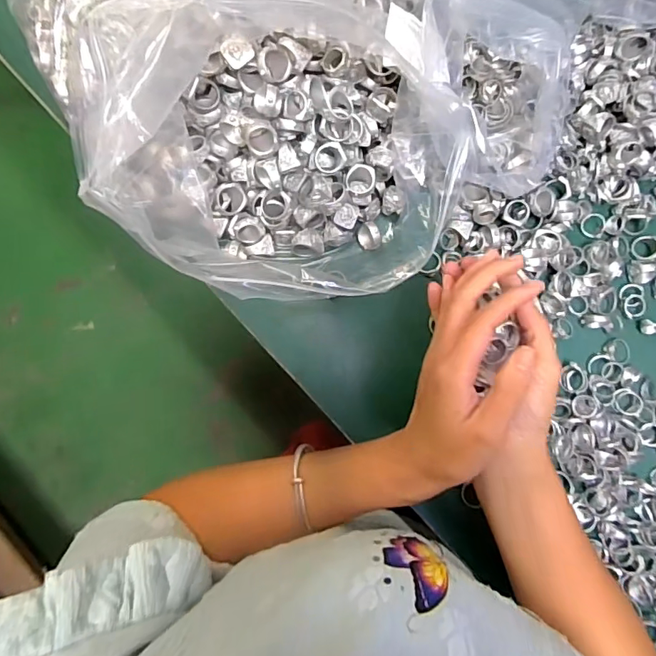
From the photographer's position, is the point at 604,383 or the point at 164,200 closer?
the point at 164,200

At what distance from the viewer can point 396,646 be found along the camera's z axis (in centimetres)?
23.1

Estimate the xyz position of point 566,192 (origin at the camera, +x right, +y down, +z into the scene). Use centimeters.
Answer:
(23.3, -13.3, 45.0)

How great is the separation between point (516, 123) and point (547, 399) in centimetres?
26.4

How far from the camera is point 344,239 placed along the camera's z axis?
1.400 feet

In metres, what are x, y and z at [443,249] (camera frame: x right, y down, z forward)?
(0.110, -0.076, 0.446)

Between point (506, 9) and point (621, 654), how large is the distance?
429 millimetres

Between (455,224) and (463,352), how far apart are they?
0.630 ft

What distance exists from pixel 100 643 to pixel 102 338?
103.1 centimetres

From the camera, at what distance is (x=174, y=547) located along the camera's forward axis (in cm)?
24.9

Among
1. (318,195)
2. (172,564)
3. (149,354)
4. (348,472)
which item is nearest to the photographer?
(172,564)

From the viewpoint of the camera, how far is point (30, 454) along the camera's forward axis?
1113mm

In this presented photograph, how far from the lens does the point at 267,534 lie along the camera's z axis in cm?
37.3

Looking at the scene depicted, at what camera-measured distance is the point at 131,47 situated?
0.922ft

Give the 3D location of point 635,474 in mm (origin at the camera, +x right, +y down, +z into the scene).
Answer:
(282, 131, 442)

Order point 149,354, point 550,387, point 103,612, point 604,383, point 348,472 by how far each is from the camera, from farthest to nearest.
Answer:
1. point 149,354
2. point 604,383
3. point 348,472
4. point 550,387
5. point 103,612

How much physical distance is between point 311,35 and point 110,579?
376 mm

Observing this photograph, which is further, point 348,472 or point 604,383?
point 604,383

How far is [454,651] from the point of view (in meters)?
0.237

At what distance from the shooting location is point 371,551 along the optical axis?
0.900 feet

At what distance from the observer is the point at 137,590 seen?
229 millimetres

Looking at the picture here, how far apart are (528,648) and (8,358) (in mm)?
1163

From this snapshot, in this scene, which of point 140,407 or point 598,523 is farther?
point 140,407
